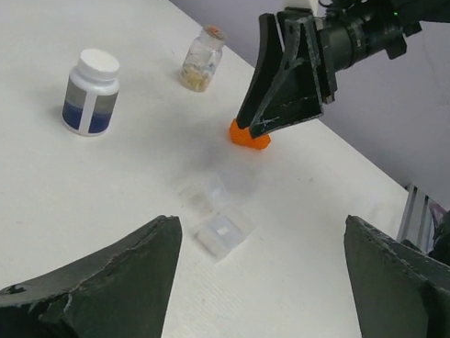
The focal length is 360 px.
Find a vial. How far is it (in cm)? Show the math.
Position in the image: (93, 83)
Endpoints: (83, 134), (100, 50)
Apparent span = sqrt((100 - 83)^2 + (134 - 50)^2) = 86 px
True span ≈ 9.4 cm
Depth = focal length * true span / apparent span = 360 * 9.4 / 86 = 39.3 cm
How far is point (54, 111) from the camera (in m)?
0.41
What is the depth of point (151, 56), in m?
0.59
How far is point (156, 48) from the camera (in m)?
0.62
